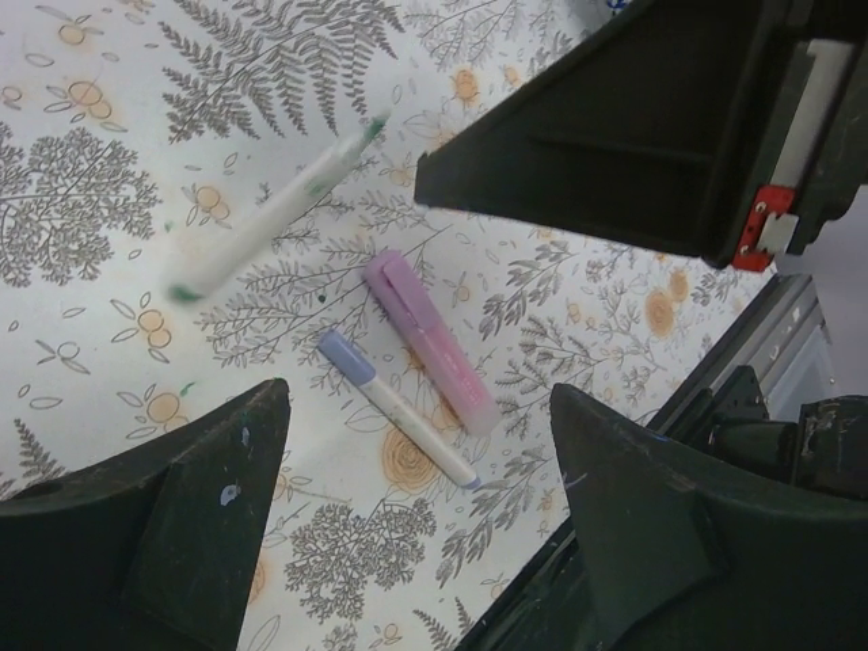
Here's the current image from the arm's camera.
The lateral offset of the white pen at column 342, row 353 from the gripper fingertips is 0.038 m left.
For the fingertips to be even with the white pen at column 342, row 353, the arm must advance 0.075 m.
